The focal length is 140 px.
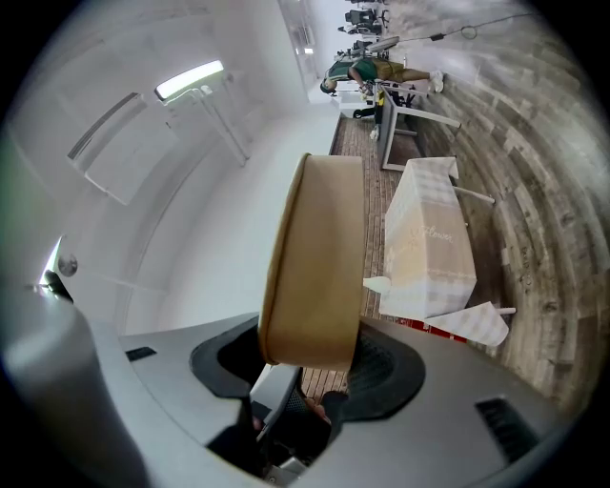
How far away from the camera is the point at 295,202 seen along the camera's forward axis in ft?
0.312

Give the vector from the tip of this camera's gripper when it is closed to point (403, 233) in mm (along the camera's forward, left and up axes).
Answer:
(613, -557, 111)

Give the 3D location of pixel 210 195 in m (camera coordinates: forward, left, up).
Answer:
(1.953, 1.505, 0.746)

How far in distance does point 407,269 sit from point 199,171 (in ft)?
8.529

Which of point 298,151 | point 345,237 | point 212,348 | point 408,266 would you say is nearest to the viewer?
point 212,348

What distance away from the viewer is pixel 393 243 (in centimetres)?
88.8

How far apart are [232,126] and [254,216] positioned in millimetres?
1573

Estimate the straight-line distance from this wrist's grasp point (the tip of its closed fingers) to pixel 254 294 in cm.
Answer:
124.9

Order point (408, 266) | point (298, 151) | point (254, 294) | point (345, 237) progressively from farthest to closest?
point (298, 151), point (254, 294), point (408, 266), point (345, 237)

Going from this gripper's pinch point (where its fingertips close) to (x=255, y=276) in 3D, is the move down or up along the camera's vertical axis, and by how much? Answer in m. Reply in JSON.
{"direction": "down", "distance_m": 0.256}

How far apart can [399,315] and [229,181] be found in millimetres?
2546

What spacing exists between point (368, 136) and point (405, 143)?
24.85 inches

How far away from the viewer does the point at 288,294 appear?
0.259 feet

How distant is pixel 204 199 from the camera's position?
187.4 cm

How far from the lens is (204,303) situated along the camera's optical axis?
1248 millimetres

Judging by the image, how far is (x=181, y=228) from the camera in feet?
5.215

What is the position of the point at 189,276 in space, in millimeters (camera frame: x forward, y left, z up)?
(1423, 1402, -403)

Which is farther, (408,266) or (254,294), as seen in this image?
(254,294)

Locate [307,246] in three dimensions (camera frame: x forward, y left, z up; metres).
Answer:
(0.086, -0.001, -0.002)

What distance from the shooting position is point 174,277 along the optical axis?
4.803 feet

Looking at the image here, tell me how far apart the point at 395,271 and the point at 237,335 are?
0.924 m

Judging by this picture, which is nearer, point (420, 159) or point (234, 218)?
point (420, 159)

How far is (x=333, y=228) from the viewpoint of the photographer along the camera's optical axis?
0.089 meters

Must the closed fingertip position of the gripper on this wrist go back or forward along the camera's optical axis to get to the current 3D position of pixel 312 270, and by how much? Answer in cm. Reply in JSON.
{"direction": "back", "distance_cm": 2.4}

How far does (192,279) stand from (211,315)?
53.8cm

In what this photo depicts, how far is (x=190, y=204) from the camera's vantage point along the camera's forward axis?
1659mm

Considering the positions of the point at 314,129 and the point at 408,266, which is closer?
the point at 408,266
